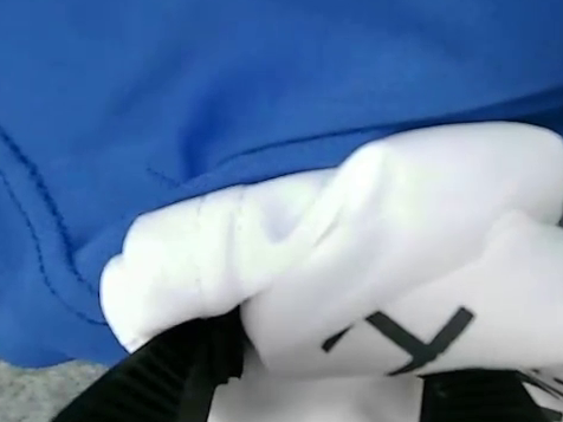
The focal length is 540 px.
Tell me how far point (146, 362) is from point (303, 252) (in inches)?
1.51

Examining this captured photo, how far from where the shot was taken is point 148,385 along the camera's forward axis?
96 millimetres

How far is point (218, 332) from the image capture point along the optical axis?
0.11 metres

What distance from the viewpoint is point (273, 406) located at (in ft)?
0.37

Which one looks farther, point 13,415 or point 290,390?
point 13,415

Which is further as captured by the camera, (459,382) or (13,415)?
(13,415)

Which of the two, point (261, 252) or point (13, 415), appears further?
point (13, 415)

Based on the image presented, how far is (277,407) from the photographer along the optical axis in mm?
112

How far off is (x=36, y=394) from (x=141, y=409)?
65 mm

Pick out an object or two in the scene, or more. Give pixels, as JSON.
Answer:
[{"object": "blue shirt", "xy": [193, 52]}]

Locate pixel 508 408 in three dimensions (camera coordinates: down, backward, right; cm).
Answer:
(3.3, -9.3, 3.8)

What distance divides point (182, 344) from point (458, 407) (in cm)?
5.2

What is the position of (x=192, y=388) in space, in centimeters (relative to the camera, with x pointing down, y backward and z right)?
(3.3, -9.9, -1.7)

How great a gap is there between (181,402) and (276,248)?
1.28 inches

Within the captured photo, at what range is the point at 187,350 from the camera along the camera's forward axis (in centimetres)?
10.5

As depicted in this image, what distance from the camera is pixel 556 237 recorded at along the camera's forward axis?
0.283ft

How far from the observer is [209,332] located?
0.11 metres

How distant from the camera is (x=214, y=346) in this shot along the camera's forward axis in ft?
0.36
